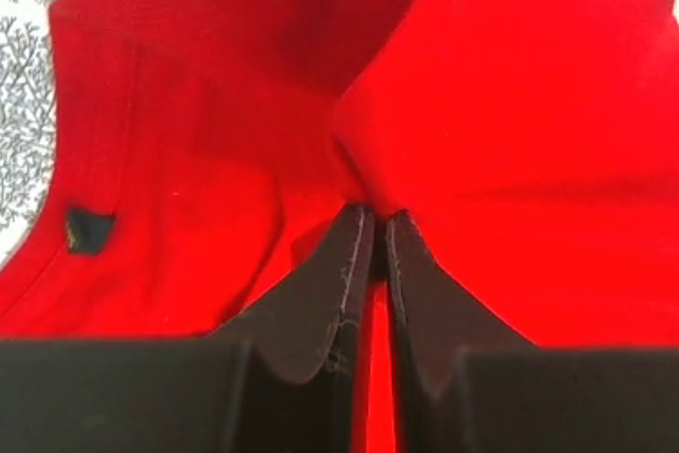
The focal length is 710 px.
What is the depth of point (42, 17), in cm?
20.5
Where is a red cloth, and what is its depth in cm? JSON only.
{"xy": [405, 9], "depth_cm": 20.7}
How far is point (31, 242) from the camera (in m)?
0.24
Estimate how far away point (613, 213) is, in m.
0.25
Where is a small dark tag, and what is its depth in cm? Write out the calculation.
Pixel: (89, 228)
Endpoints: (66, 229), (108, 237)
Size in the image = √((108 − 66)² + (237 − 229)²) = 43 px
Physical size ≈ 1.4 cm
Distance from the camera = focal length × physical size ÷ size in the image = 710 × 1.4 ÷ 43 = 23.1 cm
